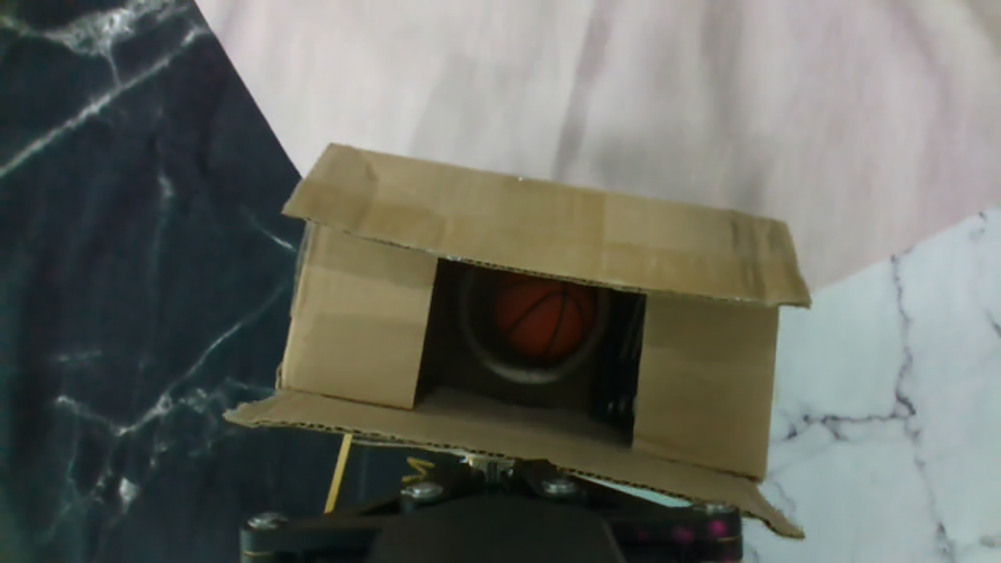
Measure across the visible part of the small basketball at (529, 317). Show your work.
Real size: about 5.4 cm
Edge pixels: (495, 312), (592, 328)
Size in pixels = sqrt((592 - 495)^2 + (328 - 312)^2) = 98 px
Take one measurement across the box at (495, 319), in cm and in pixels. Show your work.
Real size: about 21.2 cm
Edge pixels: (298, 279), (773, 376)
Size in pixels = sqrt((773 - 298)^2 + (376 - 279)^2) = 485 px
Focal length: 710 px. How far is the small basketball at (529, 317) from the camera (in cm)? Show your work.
Distance from the camera = focal length * real size / size in pixels = 710 * 5.4 / 98 = 39.1 cm
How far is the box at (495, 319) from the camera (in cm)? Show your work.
Distance from the camera = focal length * real size / size in pixels = 710 * 21.2 / 485 = 31.0 cm
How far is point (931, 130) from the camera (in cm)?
44.2
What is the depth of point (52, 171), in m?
0.453
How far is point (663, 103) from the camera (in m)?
0.447
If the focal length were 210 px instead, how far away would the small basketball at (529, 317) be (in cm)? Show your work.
Distance from the camera = focal length * real size / size in pixels = 210 * 5.4 / 98 = 11.6 cm
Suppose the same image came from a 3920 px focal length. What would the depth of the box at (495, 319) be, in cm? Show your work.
Distance from the camera = focal length * real size / size in pixels = 3920 * 21.2 / 485 = 171.3 cm
